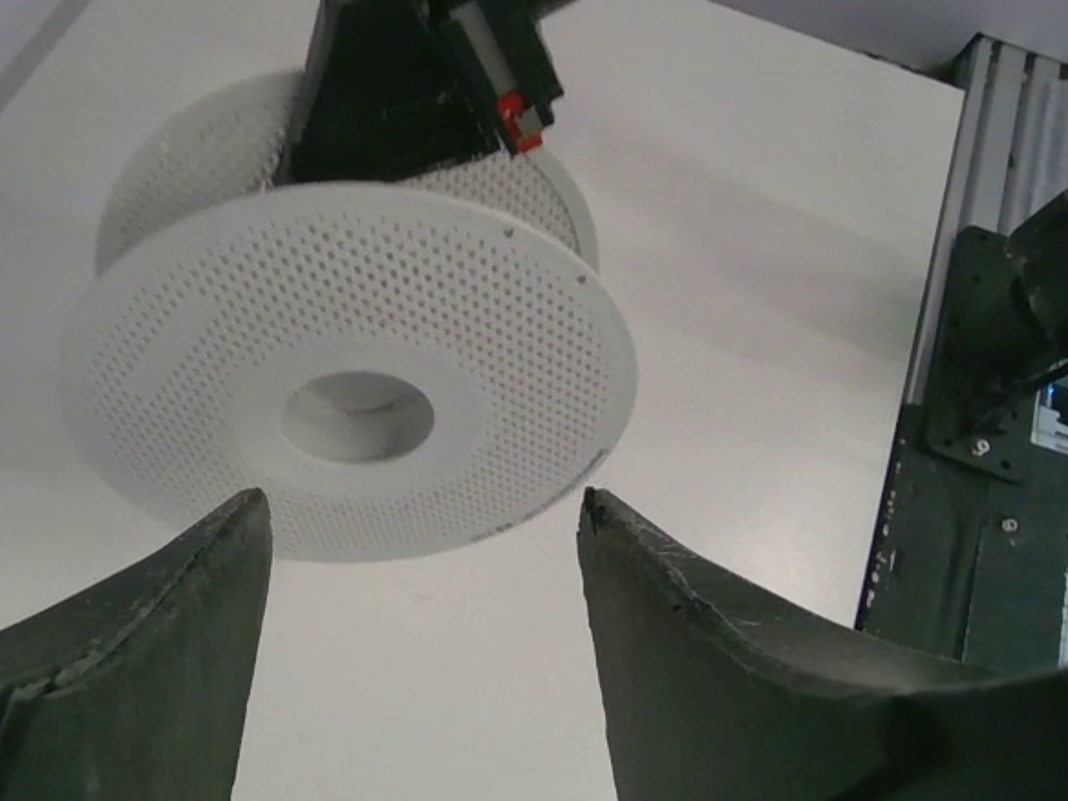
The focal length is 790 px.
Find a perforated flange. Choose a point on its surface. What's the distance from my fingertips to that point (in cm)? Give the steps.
Where the fingertips would meet: pixel (423, 505), depth ≈ 14.9 cm
Perforated flange: pixel (381, 289), depth ≈ 22.7 cm
Ahead = object depth - fingertip depth = 22.7 - 14.9 = 7.8 cm
Right of the fingertips ≈ -1.3 cm
Down from the fingertips ≈ -5.3 cm
Distance = √(ahead² + right² + down²) = √(7.8² + (-1.3)² + (-5.3)²) = 9.5 cm
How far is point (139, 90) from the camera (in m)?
0.618
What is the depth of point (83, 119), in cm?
60.4
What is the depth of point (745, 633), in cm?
8.0
